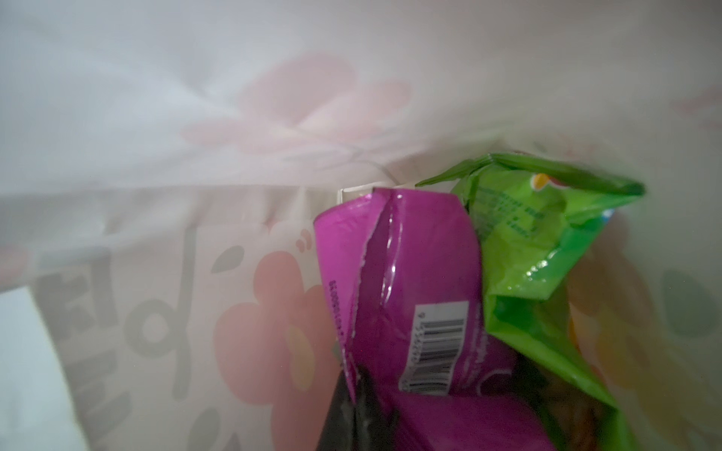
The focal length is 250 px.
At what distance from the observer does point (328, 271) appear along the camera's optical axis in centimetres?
8.7

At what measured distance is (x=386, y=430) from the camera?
0.062m

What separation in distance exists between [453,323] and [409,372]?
2.2 cm

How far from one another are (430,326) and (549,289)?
38 mm

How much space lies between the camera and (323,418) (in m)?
0.144

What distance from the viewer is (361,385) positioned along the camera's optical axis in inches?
3.05

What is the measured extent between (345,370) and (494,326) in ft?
0.164

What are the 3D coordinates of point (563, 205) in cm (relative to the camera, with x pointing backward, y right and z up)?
(-7.4, 6.1, 0.9)

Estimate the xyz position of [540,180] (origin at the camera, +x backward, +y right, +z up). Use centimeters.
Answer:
(-7.9, 5.8, 1.7)

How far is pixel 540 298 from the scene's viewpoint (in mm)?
80

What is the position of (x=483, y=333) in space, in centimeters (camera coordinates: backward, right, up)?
(-8.9, 4.5, -3.1)

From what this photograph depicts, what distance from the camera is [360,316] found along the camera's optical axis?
0.086m

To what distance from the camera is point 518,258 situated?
0.079 meters

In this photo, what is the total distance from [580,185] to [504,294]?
0.039m

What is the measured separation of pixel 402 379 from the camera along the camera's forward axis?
0.295ft

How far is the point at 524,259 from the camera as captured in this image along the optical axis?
78 millimetres
